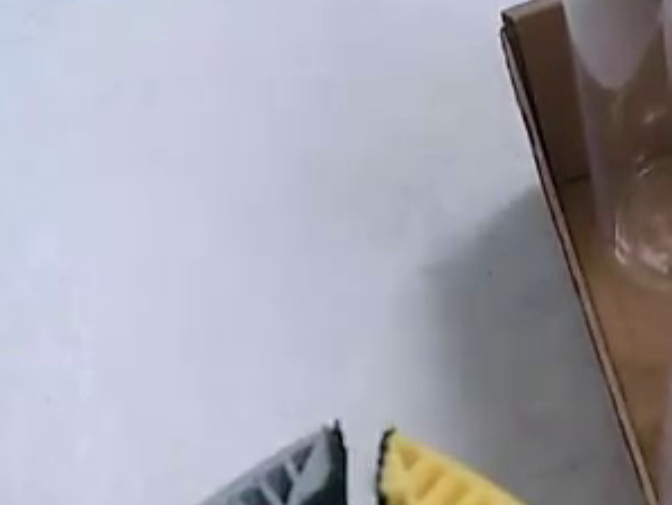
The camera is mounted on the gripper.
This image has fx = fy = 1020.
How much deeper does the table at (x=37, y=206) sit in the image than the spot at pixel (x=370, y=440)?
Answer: around 97 millimetres
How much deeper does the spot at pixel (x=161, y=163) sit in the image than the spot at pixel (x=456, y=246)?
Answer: around 61 millimetres
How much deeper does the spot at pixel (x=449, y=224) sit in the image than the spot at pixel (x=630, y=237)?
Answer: around 52 millimetres
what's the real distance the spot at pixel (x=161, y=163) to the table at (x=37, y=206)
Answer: around 42 millimetres
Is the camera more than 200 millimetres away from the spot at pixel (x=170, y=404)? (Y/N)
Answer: Y
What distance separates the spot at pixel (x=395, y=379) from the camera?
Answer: around 246 millimetres
